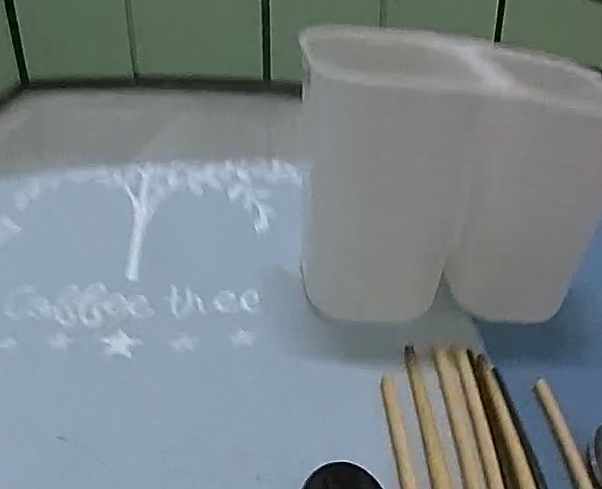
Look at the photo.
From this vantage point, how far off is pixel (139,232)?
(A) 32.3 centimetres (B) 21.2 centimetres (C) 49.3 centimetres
(A)

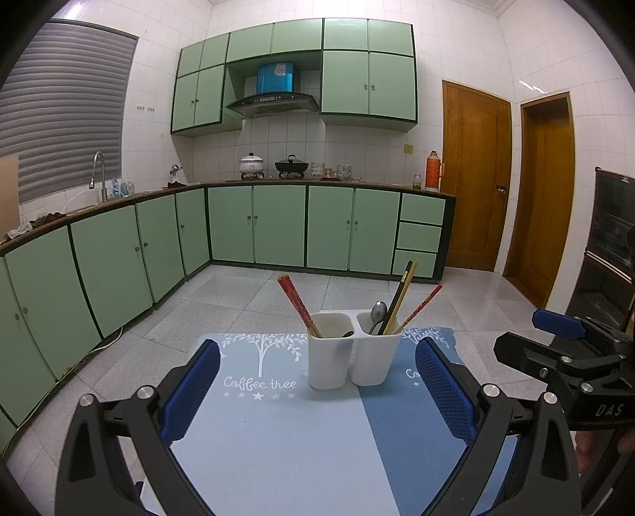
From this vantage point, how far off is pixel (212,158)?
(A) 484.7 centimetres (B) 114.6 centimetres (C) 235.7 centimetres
(C)

